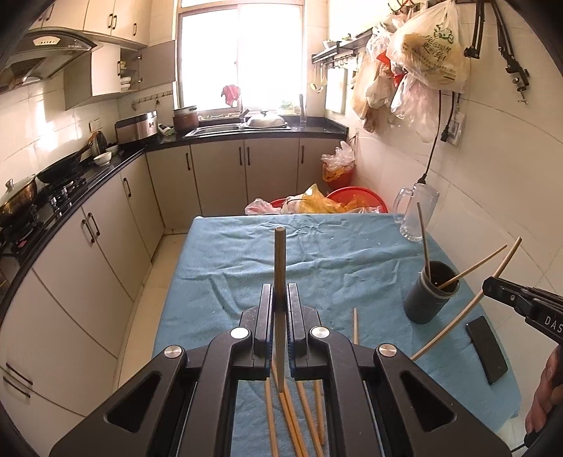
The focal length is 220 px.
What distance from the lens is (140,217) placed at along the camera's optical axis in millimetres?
1240

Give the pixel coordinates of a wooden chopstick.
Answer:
[280,257]

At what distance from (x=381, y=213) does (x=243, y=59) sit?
5.873ft

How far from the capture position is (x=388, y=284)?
1.360ft

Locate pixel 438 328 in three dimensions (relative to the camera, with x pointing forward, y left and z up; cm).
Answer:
(31.4, -31.5, -18.7)

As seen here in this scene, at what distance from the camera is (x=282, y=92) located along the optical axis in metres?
1.642

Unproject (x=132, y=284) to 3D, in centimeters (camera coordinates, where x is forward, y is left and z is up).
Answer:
(108.3, 90.5, -31.2)

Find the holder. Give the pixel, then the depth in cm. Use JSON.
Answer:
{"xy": [429, 299], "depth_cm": 29.3}

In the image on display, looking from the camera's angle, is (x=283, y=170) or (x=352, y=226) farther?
(x=283, y=170)

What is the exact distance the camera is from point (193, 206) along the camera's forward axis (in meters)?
1.568

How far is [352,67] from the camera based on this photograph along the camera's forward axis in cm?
103.0

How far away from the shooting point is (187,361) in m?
0.061

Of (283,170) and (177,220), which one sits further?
(177,220)

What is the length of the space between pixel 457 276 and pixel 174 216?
176.9cm

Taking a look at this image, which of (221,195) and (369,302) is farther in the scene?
(221,195)

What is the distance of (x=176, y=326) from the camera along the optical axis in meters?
0.323

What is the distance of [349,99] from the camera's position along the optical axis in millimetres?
1204

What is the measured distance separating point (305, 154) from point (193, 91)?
1233 millimetres

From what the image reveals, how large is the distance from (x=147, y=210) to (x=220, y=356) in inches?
63.19
